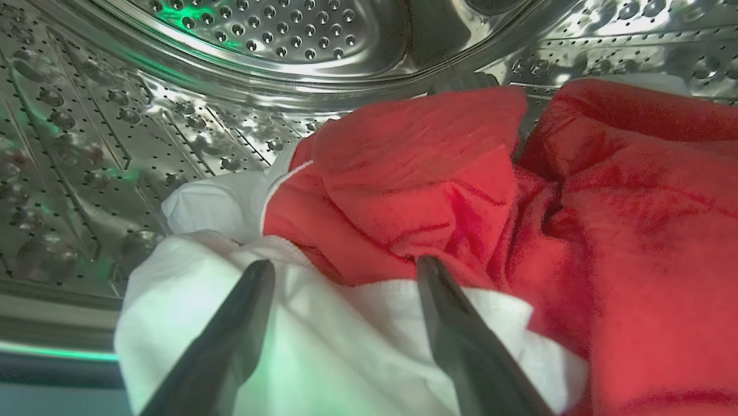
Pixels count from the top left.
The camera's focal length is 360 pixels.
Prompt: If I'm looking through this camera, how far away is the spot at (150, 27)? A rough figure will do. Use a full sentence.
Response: The camera sees the spot at (150, 27) at a depth of 30 centimeters.

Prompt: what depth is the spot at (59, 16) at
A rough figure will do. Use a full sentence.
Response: Measured from the camera, the spot at (59, 16) is 27 centimeters away.

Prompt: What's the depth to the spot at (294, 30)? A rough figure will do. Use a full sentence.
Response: The distance between the lens and the spot at (294, 30) is 33 centimeters.

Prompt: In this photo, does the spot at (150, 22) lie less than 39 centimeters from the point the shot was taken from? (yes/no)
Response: Yes

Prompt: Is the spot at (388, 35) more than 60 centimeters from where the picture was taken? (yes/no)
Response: No

